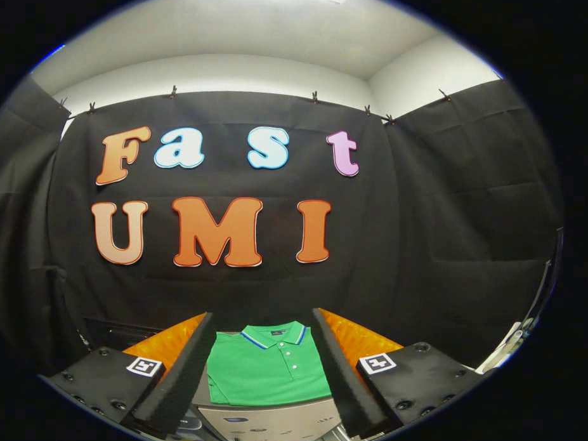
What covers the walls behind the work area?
Black cloth
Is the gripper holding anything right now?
No, its jaws are open and empty.
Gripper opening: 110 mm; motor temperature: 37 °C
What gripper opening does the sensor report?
110 mm
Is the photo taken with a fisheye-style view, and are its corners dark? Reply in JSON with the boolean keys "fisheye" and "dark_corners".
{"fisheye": true, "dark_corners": true}
At what distance from the camera does the spot at (x=424, y=247) appear? Report lengths in inches.
About 38.4 inches.
